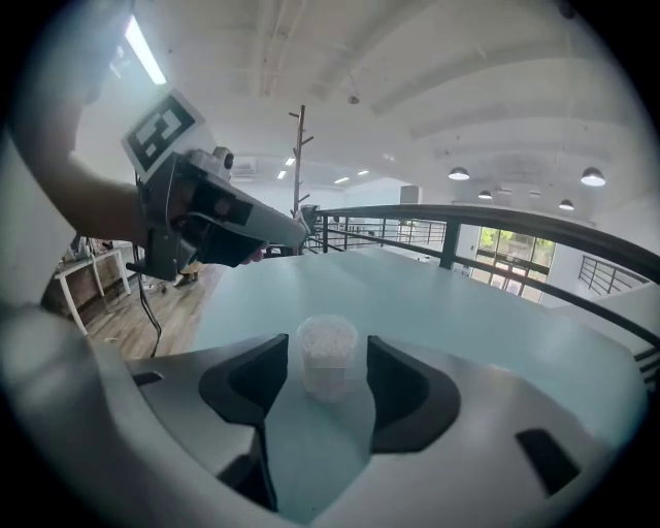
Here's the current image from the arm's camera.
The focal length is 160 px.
<question>Compute the depth of the surface at (395, 167) in camera coordinates. Measure in feet. A rough figure will do.</question>
<answer>13 ft</answer>
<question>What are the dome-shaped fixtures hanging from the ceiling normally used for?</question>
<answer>They are normally used to light up a room.</answer>
<question>Who's farther from the camera here, the surface at (330, 138) or the container at pixel (328, 366)?</question>
<answer>the surface at (330, 138)</answer>
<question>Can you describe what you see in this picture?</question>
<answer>A small, whitish, cup-like object stands on a pale blue table between two dark gripper fingers, while a person holds another device with a black-and-white marker on it in a bright indoor space with railings.</answer>
<question>How far is the surface at (397, 333) located from the surface at (407, 144)? Measure in feet. A rough figure will do.</question>
<answer>17 ft</answer>
<question>For the surface at (465, 166) and the surface at (397, 333), whose distance to the camera is larger?</question>
<answer>the surface at (465, 166)</answer>
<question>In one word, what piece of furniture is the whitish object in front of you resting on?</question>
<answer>Table</answer>
